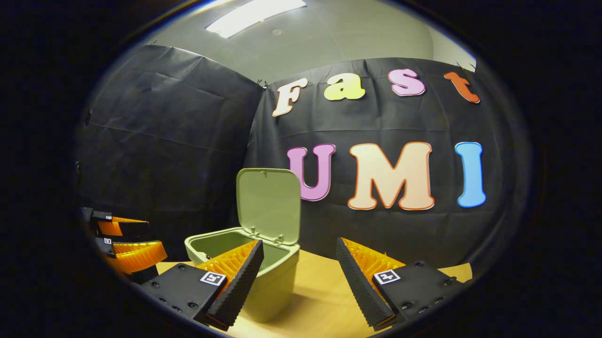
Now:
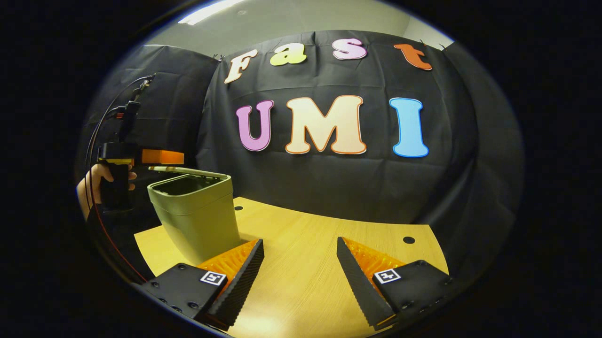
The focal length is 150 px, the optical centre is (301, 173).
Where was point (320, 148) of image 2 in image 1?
[387, 204]
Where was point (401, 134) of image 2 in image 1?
[466, 183]
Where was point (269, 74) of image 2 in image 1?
[325, 110]
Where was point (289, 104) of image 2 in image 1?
[352, 151]
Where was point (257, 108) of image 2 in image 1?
[313, 152]
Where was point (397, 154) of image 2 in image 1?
[460, 205]
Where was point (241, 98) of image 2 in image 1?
[293, 137]
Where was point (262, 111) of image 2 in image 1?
[321, 157]
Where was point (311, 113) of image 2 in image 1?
[378, 164]
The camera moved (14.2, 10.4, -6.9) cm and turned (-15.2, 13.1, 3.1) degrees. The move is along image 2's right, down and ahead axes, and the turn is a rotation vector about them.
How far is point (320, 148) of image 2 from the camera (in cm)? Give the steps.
Same point in image 1: (387, 204)
Lens distortion: too large to triangulate
Estimated depth ~ 70.1 cm
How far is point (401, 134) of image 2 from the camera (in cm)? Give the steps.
Same point in image 1: (466, 183)
Lens distortion: too large to triangulate
Estimated depth ~ 53.5 cm
